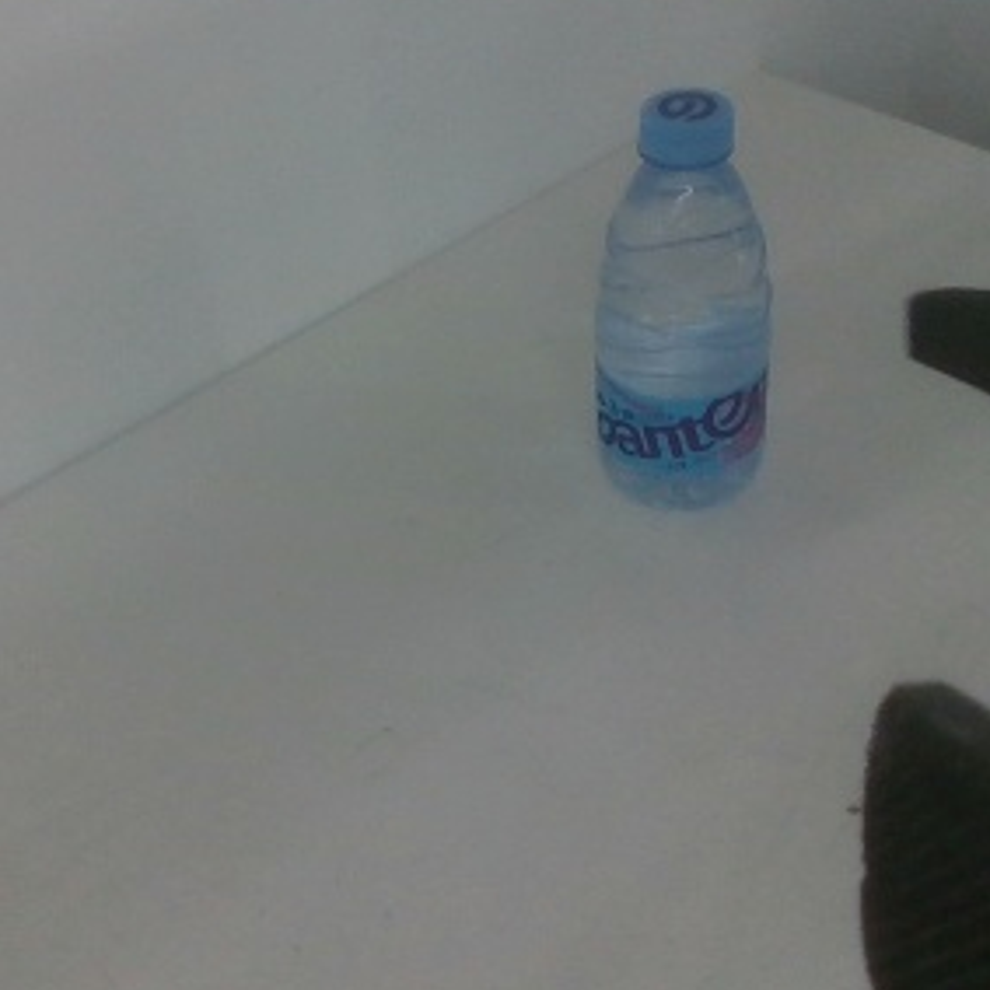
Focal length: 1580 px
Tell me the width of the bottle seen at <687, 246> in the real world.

0.059 meters

